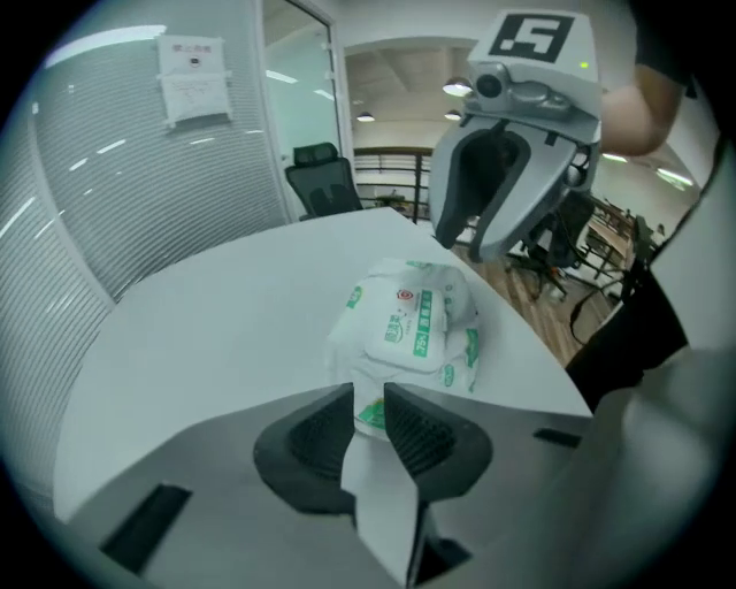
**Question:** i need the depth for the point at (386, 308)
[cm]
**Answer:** Maybe 16.7cm.

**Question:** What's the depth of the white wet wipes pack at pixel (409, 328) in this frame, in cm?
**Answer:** Depth: 14.9cm.

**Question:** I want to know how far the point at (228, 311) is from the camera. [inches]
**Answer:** 8.8in, roughly.

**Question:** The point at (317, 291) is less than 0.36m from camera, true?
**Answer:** yes

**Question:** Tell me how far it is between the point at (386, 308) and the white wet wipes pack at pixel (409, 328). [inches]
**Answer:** I'd say 1.2in.

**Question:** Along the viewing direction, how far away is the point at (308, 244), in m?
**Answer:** I'd estimate 0.351m.

